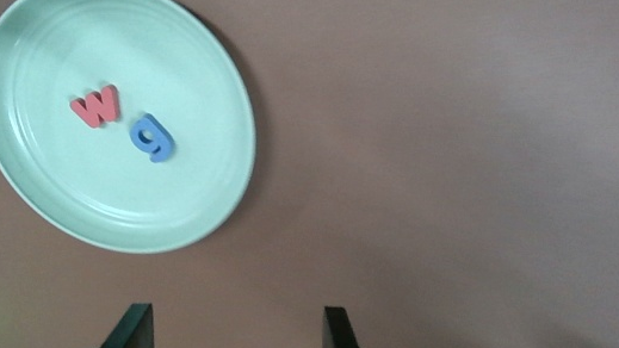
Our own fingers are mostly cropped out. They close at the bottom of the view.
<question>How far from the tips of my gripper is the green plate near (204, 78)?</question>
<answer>0.196 m from the fingertips.</answer>
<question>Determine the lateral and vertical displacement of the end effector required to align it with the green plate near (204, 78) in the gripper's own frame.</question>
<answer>Go 0.032 m left and 0.109 m up.</answer>
